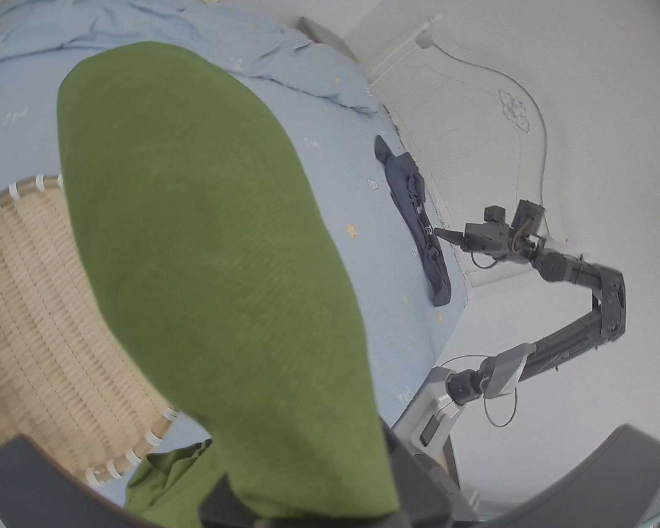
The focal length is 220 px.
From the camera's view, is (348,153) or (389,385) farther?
(348,153)

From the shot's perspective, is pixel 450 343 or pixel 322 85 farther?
pixel 450 343

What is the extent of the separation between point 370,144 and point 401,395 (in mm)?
791

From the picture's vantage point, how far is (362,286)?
17.98 inches

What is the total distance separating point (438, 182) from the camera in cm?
99.5

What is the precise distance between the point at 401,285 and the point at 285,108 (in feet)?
1.79

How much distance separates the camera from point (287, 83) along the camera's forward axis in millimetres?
504

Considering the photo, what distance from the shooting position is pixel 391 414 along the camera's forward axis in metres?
0.40

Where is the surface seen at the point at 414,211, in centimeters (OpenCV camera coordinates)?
(30.9, -19.1, 76.3)

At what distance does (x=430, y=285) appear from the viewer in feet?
2.26

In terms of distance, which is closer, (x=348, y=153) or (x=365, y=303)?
(x=365, y=303)

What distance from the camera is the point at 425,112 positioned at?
3.083 feet

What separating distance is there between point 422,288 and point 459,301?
1.139 ft

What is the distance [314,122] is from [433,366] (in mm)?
809

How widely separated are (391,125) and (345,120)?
461 mm

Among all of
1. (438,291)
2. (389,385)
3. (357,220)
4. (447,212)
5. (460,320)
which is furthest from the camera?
(447,212)

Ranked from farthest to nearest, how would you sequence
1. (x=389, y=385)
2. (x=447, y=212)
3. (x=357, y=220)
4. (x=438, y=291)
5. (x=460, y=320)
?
(x=447, y=212), (x=460, y=320), (x=438, y=291), (x=357, y=220), (x=389, y=385)

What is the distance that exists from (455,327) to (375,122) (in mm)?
911

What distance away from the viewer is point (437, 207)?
1.02 metres

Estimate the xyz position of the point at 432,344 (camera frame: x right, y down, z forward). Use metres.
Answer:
(0.302, 0.238, 0.590)

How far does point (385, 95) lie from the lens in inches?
41.33

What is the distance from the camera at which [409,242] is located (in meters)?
0.68

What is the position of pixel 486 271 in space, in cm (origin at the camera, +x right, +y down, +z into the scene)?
(76.2, 3.8, 93.5)
